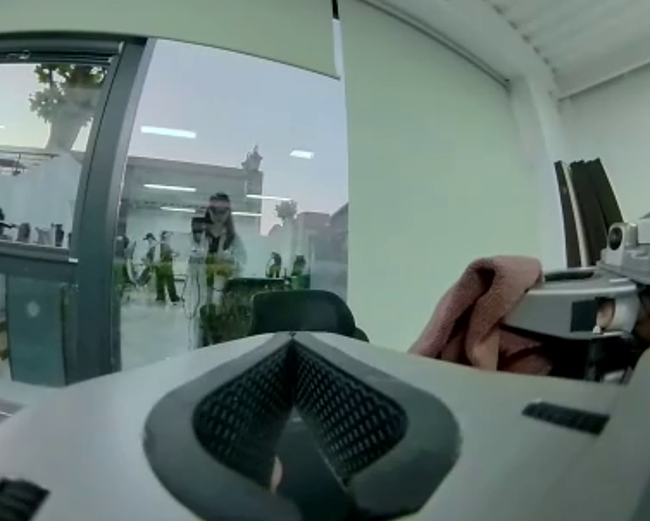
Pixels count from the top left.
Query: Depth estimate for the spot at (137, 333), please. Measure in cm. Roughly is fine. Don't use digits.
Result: Seventy-seven centimetres
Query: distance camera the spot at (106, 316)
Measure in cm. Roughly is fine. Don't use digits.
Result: Sixty-seven centimetres
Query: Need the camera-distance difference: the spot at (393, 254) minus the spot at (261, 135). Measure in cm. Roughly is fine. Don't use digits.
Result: Twenty centimetres
